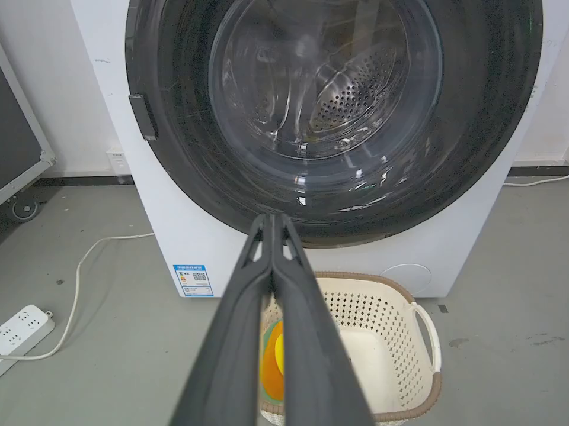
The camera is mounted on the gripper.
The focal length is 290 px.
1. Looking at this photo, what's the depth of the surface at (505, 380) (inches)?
The depth is 20.9 inches.
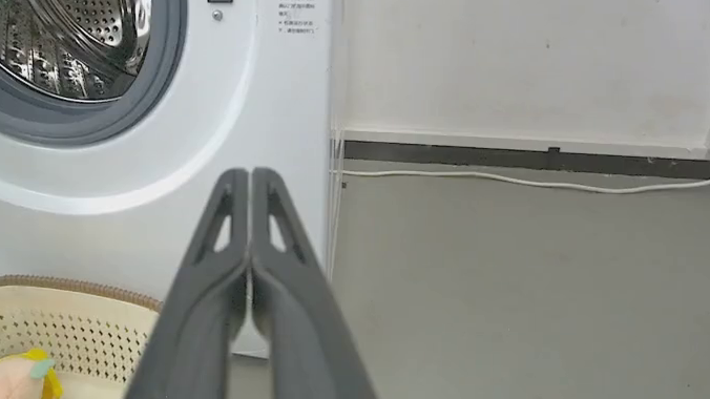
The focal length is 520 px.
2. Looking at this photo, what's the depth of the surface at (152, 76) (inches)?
The depth is 18.7 inches.
